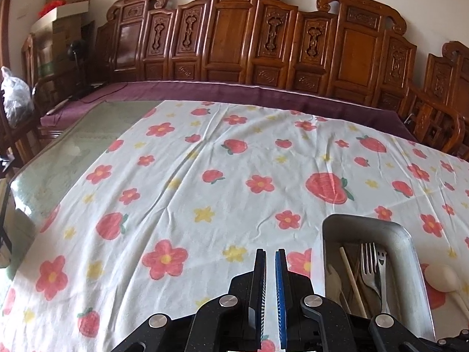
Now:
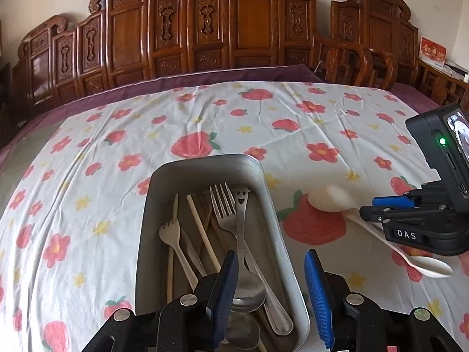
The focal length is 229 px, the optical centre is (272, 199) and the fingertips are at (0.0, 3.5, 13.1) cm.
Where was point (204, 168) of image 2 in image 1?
[363, 226]
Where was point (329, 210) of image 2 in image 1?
[438, 289]
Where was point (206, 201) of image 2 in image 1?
[353, 255]
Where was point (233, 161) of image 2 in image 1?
[387, 228]
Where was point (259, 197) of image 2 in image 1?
[397, 263]
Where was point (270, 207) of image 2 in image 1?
[416, 278]
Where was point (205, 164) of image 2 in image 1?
[365, 223]
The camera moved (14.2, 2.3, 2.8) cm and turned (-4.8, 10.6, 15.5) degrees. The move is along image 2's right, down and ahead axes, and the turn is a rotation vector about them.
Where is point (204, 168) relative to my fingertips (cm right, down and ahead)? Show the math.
In image 1: (363, 226)
Lens distortion: too large to triangulate
Estimated depth ≈ 25.5 cm
Right of the camera ≈ -7.8 cm
Down from the camera ≈ -3.6 cm
Offset = (right, down, depth) − fingertips = (-7.8, -3.6, 25.5) − (0.0, 3.5, 13.1) = (-7.8, -7.1, 12.4) cm
Between the fingers? no
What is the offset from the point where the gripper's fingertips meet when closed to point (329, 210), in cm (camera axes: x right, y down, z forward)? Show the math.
In image 1: (438, 289)
Lens distortion: too large to triangulate
Estimated depth ≈ 26.7 cm
Right of the camera ≈ 6.9 cm
Down from the camera ≈ 1.4 cm
Offset = (right, down, depth) − fingertips = (6.9, 1.4, 26.7) − (0.0, 3.5, 13.1) = (6.9, -2.1, 13.6) cm
Between the fingers? no
